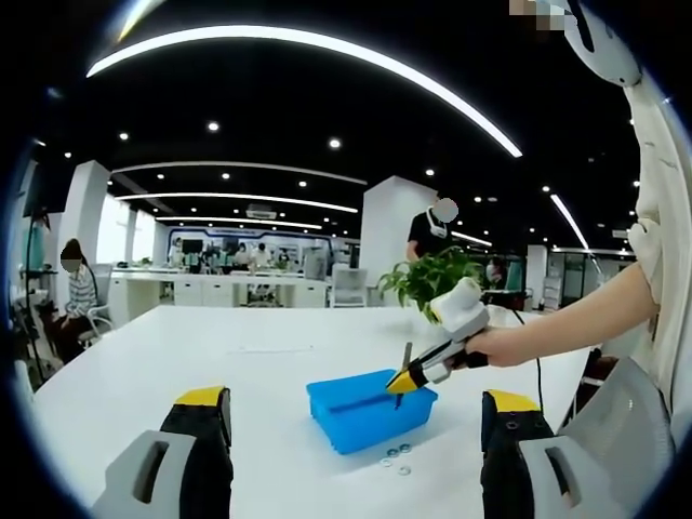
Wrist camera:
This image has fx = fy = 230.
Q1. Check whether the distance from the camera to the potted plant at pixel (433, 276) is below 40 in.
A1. yes

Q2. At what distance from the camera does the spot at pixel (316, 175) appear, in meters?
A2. 3.938 m

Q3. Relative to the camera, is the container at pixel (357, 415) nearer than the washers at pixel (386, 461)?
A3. no

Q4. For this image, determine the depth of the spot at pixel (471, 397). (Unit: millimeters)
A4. 366 mm

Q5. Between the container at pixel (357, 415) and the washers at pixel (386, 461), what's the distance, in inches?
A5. 4.1 in

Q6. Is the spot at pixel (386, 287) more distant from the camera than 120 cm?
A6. no

